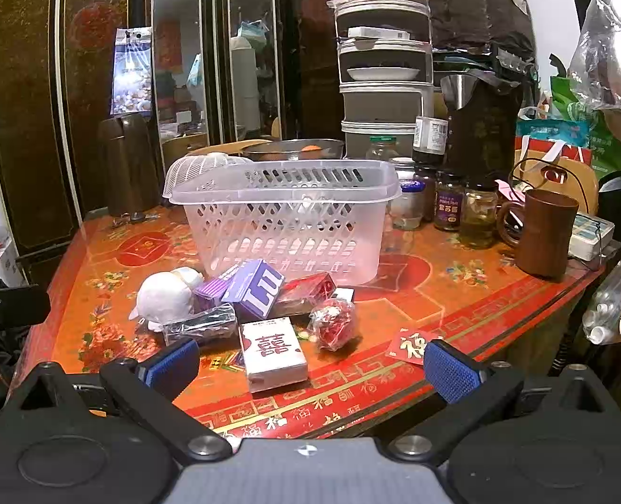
Q: distance camera the white plush toy at pixel (165, 293)
(1) 20.3 in
(2) 29.6 in
(3) 9.5 in
(4) 13.9 in
A: 4
Q: Estimate how far from the lens the red wrapped ball at pixel (333, 322) is.
(1) 8.2 in
(2) 12.5 in
(3) 19.1 in
A: 2
Q: Tell me if the red patterned table at pixel (458, 292) is nearer to the camera than 7 in.
(1) Yes
(2) No
A: 2
